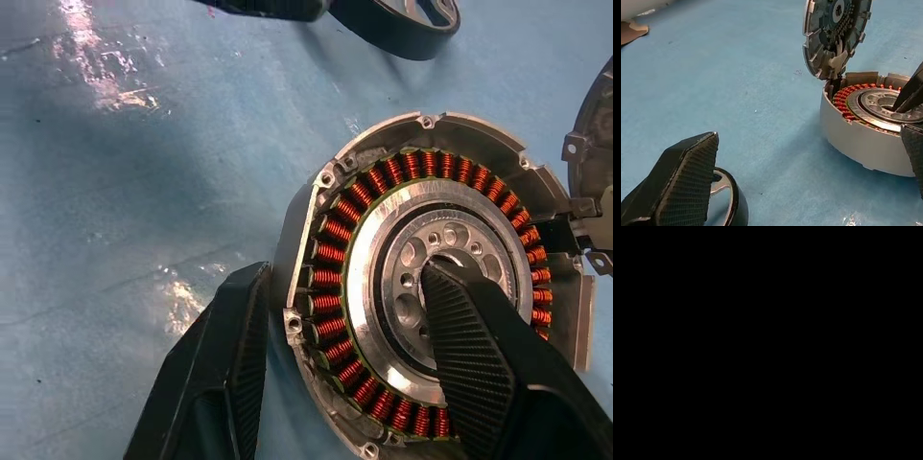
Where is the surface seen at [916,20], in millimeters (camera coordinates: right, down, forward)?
(190, -123, 351)

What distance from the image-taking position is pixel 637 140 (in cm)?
24.3

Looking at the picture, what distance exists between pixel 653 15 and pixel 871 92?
0.42m

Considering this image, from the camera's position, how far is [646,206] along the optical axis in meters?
0.06

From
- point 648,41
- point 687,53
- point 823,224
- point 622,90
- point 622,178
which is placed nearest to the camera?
point 823,224

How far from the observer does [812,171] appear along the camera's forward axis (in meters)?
0.19

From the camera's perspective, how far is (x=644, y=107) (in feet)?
0.91

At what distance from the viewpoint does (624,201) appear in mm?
68

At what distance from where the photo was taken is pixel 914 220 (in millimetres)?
154

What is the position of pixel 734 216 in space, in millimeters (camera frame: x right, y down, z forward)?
(-17, 49, 135)

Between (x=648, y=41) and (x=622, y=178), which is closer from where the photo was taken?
(x=622, y=178)

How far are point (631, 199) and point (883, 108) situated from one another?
14.9 centimetres

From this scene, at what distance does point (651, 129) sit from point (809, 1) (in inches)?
7.27

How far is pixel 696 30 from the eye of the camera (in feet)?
1.32

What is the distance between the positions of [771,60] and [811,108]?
9.6 cm

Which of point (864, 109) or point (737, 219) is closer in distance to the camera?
point (737, 219)

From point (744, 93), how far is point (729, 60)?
0.07 m

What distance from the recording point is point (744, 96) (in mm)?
261

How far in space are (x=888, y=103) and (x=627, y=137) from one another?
8.53 inches

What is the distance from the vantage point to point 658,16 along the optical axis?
46.6cm

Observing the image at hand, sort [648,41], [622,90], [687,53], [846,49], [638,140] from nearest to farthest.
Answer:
1. [846,49]
2. [638,140]
3. [622,90]
4. [687,53]
5. [648,41]

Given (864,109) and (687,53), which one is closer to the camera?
(864,109)

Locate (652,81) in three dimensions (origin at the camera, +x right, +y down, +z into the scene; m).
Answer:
(-0.133, -0.036, 0.315)
